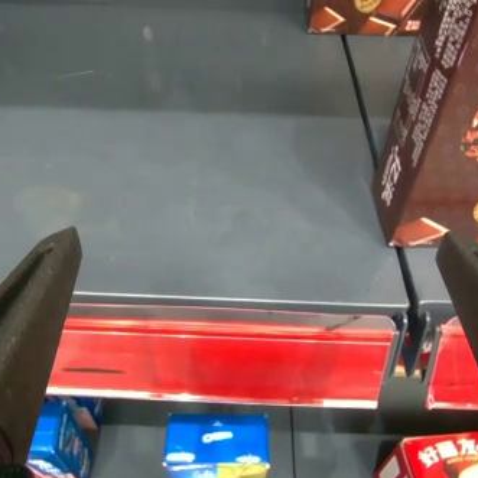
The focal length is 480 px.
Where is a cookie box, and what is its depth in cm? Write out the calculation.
Location: (217, 449)
Opposite edges: (165, 457), (269, 457)
Apparent size = 269 - 165 = 104 px
Real size: about 9.7 cm
Distance from the camera = focal length * real size / apparent size = 480 * 9.7 / 104 = 44.8 cm
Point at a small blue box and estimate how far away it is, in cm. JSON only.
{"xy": [59, 462], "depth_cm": 47.0}
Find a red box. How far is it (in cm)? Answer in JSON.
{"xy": [444, 471], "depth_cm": 43.7}
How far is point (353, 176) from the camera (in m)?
0.253
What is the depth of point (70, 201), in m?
0.242
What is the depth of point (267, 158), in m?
0.263
